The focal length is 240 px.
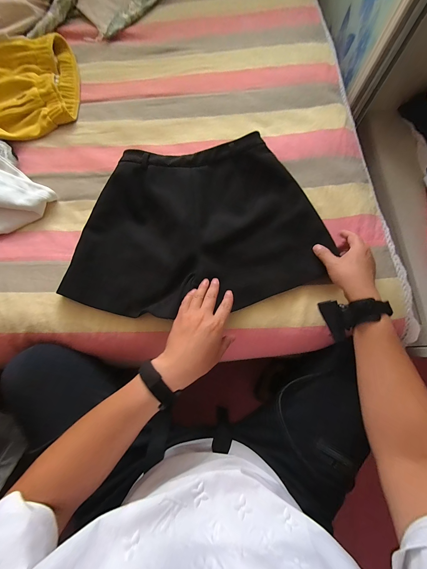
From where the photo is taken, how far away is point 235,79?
63.5 centimetres

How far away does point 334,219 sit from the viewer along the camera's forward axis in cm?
51.3

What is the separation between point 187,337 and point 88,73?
78.6 cm

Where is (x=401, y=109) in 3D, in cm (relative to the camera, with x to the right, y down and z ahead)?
(57.1, -53.2, 73.1)

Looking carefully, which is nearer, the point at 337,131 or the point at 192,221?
the point at 192,221

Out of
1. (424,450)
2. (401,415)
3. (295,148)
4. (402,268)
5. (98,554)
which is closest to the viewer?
(98,554)

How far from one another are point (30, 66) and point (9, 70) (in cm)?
5.4

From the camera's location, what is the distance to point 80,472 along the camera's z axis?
280mm

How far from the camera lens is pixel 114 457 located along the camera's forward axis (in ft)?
1.010

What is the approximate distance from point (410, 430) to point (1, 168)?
90.8 centimetres

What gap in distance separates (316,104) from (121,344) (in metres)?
0.737

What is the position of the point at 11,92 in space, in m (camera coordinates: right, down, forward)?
(-0.518, -0.494, 0.616)

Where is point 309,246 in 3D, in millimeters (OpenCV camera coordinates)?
(191, -76, 472)

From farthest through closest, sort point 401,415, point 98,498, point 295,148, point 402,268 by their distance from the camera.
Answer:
point 295,148, point 402,268, point 98,498, point 401,415

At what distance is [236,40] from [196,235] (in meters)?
0.626

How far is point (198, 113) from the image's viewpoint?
0.627m

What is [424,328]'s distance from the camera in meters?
0.575

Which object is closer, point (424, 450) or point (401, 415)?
point (424, 450)

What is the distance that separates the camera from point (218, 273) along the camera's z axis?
45.5 centimetres

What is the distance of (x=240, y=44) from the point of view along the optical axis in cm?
67.4

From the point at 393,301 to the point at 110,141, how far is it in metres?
0.732

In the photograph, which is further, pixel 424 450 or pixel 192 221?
pixel 192 221

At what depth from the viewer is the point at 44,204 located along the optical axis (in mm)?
540
